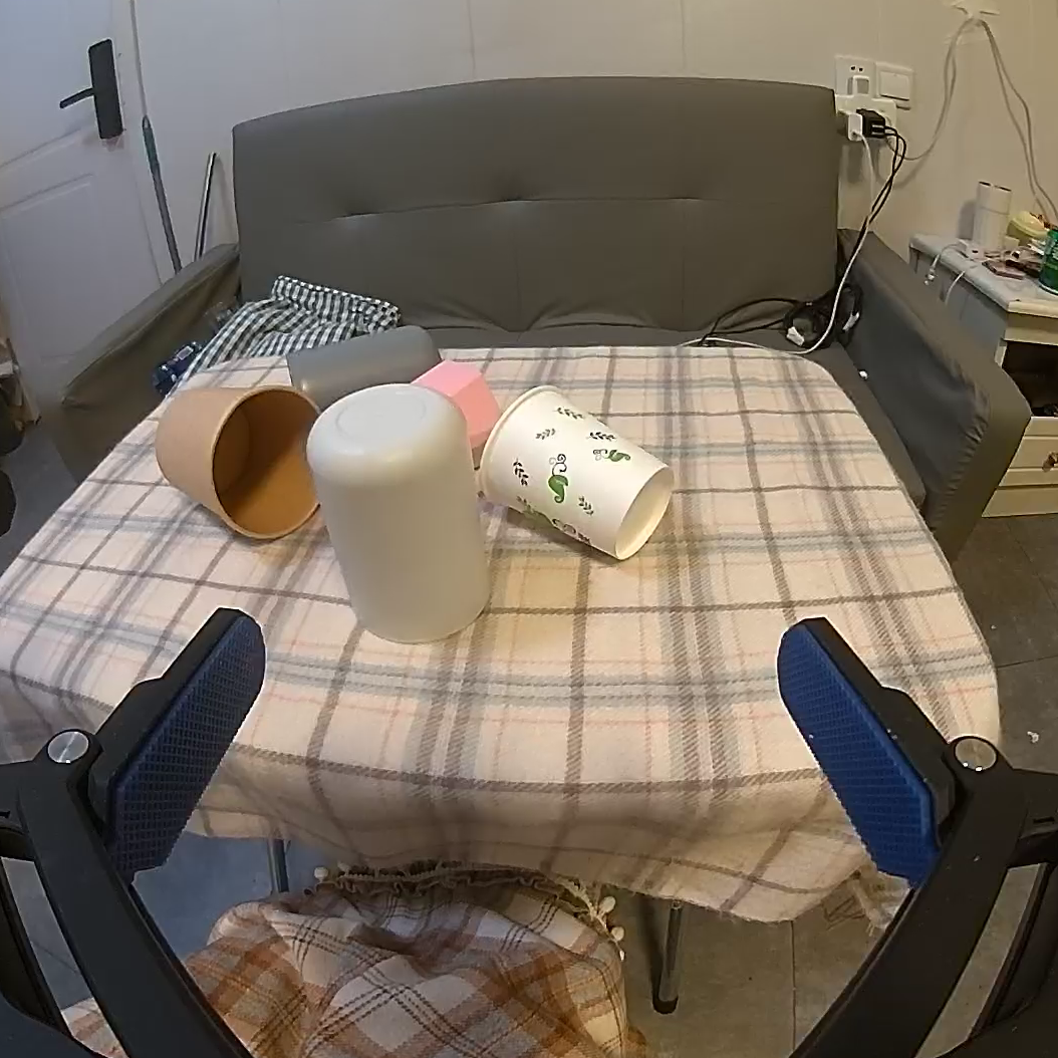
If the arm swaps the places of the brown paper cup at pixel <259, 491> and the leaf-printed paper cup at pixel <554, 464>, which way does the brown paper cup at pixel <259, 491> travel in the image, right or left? Right
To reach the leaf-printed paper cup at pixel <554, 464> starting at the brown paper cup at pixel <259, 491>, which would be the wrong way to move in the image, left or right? Left
